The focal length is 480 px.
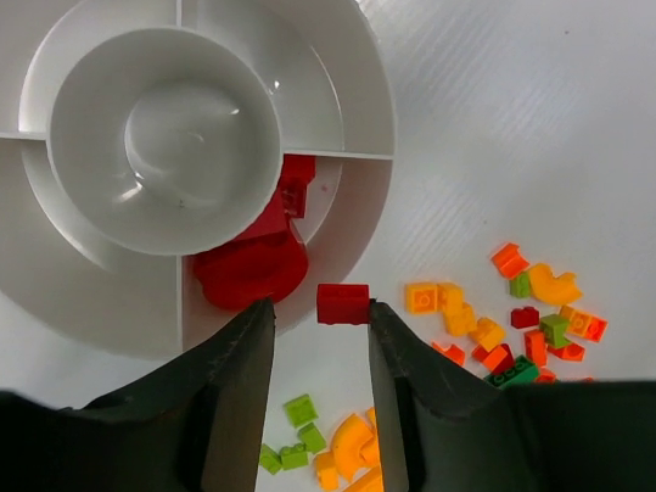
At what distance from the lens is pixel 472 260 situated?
0.947ft

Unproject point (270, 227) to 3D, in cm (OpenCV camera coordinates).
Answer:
(-2.4, -0.8, 20.2)

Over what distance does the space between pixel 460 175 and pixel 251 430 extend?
8.12 inches

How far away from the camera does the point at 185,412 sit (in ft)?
0.23

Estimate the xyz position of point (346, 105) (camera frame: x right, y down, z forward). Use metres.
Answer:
(0.008, -0.061, 0.207)

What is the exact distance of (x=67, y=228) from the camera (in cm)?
21.6

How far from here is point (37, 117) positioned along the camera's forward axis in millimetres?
204

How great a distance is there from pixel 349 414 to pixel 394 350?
21.1cm

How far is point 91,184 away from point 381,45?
0.17m

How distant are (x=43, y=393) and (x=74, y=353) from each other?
28 mm

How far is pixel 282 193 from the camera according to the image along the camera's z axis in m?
0.21

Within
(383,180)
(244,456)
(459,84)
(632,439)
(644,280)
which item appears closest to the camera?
(632,439)

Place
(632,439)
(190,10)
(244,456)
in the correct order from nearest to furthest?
(632,439)
(244,456)
(190,10)

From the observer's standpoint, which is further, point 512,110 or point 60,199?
point 512,110

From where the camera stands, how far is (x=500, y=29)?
26.3cm

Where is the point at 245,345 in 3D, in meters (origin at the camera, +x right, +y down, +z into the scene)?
(-0.019, 0.022, 0.108)

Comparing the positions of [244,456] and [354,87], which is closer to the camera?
[244,456]

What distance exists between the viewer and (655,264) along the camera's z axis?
31.8 cm

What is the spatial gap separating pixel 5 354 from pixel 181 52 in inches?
7.71

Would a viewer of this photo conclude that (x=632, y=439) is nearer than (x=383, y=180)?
Yes

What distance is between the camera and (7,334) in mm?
243

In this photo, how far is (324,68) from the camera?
216 mm

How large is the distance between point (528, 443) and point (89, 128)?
0.15m
